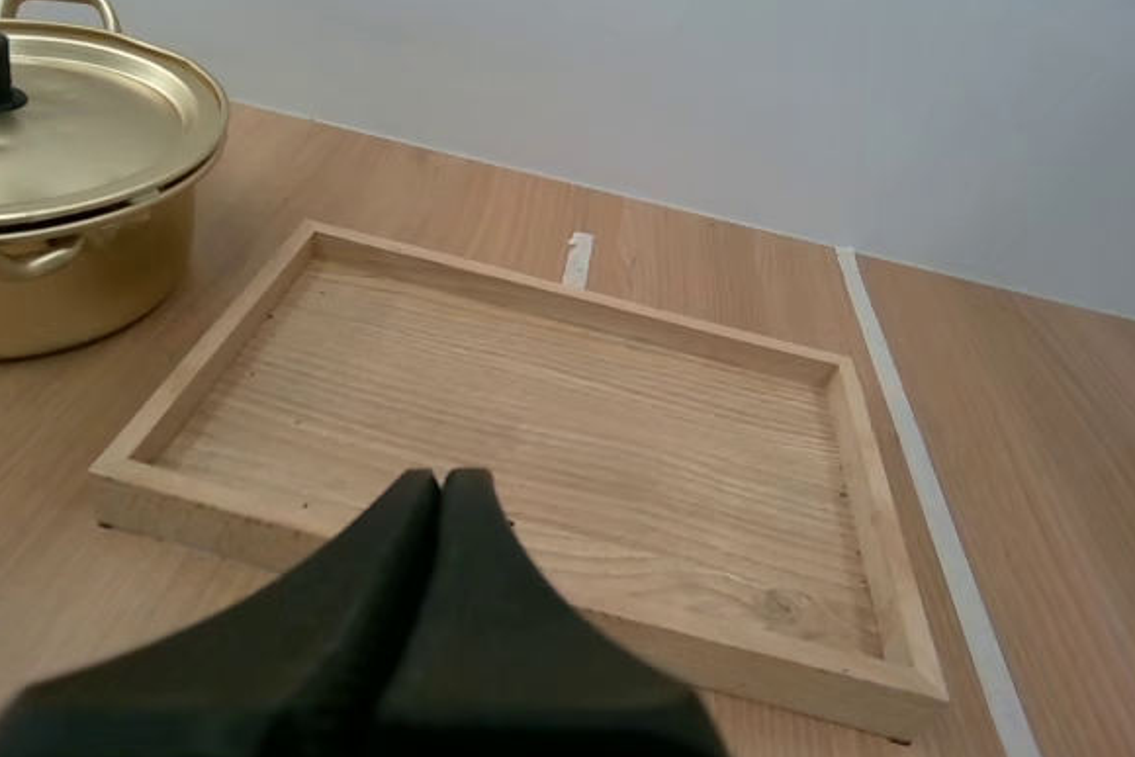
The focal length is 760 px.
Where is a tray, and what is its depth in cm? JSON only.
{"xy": [685, 466], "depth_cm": 29.3}
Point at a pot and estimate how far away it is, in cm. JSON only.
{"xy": [59, 143], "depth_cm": 27.2}
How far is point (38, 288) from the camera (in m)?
0.260
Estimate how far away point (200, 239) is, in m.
0.366
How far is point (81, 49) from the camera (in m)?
0.340
